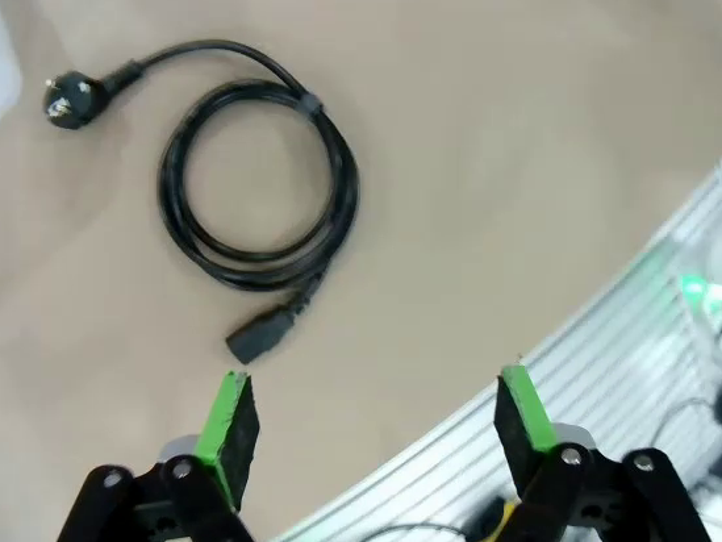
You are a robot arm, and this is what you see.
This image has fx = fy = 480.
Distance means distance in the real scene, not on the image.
Operator: what is distance between the point at (8, 107) and the point at (82, 51)
Robot: Around 6.8 centimetres.
Operator: how far away is the point at (606, 84) from the camera in this shot
Robot: Roughly 35.3 centimetres from the viewpoint.
Operator: what depth is the point at (8, 107) at
Robot: That's 26.0 centimetres.
Operator: Is the point at (367, 244) farther from the camera than the point at (195, 518), or is it the other way around?
Robot: The point at (367, 244) is further away.
